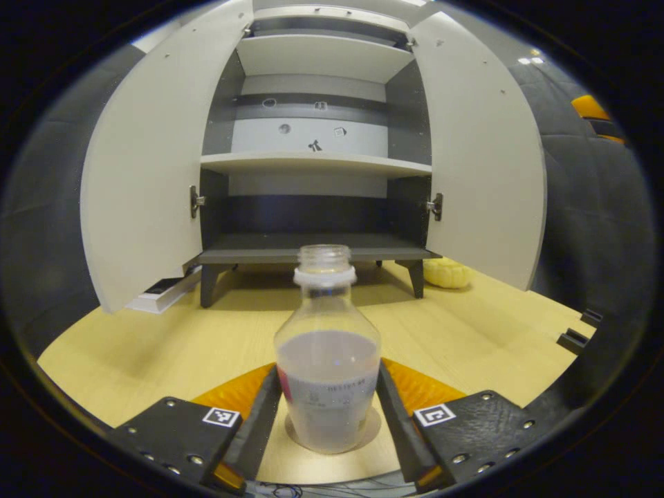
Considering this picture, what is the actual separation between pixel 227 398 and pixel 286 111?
60.5 centimetres

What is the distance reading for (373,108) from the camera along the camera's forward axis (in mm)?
478

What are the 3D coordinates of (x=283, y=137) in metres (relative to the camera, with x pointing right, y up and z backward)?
(-0.114, 0.305, -0.464)

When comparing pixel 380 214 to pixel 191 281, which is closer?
pixel 191 281

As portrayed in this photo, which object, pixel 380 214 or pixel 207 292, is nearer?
pixel 207 292

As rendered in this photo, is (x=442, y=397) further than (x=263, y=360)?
No

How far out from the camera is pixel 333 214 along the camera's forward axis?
0.495m

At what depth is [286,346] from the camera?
99mm

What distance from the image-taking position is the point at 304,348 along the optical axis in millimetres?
96

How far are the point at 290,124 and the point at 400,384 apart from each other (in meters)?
0.578

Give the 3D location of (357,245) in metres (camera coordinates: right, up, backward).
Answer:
(0.043, 0.007, -0.364)

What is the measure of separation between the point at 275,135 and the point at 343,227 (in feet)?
1.002

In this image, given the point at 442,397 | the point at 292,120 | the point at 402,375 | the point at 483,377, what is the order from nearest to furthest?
the point at 442,397 < the point at 402,375 < the point at 483,377 < the point at 292,120

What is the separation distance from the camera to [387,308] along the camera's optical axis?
340 millimetres

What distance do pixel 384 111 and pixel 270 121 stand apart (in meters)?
0.305

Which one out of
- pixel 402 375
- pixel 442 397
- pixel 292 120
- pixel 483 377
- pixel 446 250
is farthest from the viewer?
pixel 292 120

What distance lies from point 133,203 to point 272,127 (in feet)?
1.433

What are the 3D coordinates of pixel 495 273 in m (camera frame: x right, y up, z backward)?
(0.188, -0.030, -0.202)

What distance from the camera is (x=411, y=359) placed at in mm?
220

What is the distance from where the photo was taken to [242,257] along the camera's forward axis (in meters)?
0.284

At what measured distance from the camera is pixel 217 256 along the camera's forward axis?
0.915 ft

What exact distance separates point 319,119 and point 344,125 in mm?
64

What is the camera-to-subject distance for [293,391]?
0.098 metres
